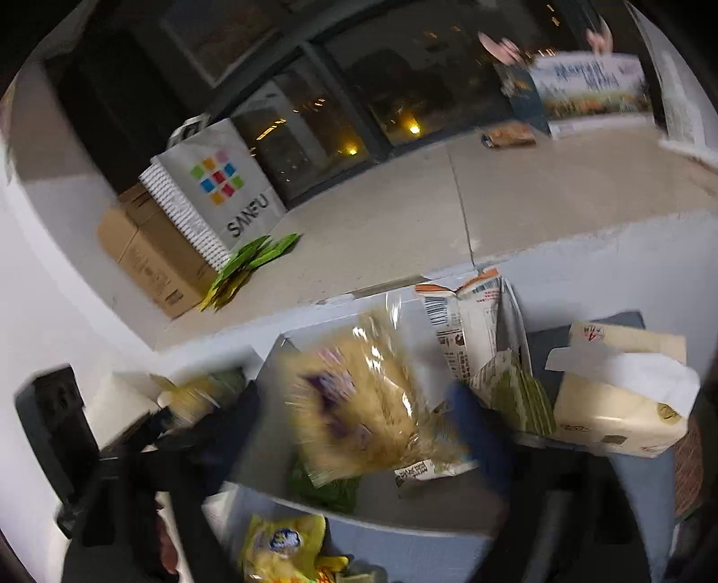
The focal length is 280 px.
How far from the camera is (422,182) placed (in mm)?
441

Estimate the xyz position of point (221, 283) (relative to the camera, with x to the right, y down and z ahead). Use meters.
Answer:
(-0.280, -0.057, 0.535)

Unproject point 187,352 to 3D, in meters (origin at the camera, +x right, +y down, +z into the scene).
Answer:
(-0.417, 0.105, 0.598)

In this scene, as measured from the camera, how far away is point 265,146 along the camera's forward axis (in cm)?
73.4

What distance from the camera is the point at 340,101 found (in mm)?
572

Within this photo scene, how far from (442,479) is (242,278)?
528 millimetres

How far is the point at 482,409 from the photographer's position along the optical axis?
7.9 centimetres

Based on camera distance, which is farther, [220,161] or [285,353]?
[220,161]

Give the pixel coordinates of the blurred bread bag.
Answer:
(368, 412)

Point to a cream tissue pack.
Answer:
(619, 412)

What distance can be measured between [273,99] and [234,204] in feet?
1.13

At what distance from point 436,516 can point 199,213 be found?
75.6 cm

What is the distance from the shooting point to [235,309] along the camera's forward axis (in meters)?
0.49

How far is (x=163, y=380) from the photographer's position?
3.171 feet

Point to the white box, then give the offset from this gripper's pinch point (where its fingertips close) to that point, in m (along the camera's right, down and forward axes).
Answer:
[404,515], offset (0.049, 0.171, 0.090)

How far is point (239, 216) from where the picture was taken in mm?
703

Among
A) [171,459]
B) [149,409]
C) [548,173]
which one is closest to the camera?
[171,459]

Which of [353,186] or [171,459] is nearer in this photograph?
[171,459]

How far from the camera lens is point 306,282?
39.7 cm

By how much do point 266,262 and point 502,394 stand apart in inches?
21.06
